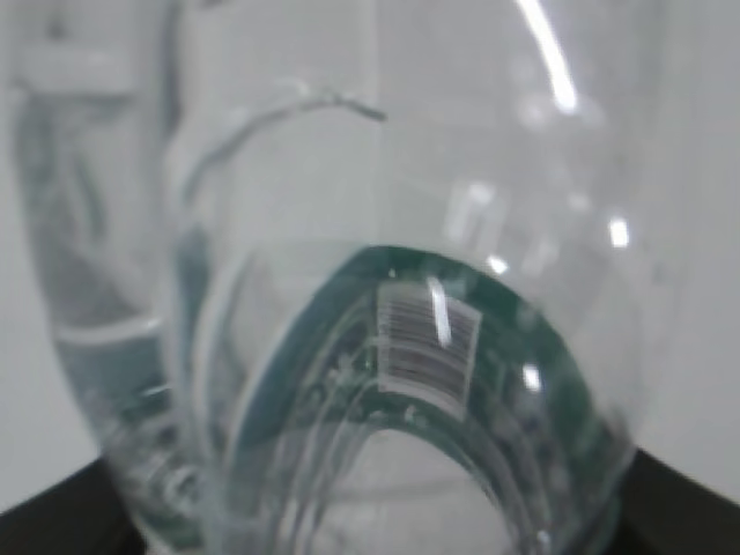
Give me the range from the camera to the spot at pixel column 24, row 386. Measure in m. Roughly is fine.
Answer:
0.30
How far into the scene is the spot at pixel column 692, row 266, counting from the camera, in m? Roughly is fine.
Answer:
0.25
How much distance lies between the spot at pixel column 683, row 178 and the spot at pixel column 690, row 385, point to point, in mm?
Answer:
92
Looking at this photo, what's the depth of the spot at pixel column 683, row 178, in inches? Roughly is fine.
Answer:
10
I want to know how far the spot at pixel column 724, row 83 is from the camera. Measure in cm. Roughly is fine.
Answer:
25
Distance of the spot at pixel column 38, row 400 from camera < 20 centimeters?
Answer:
Nope.
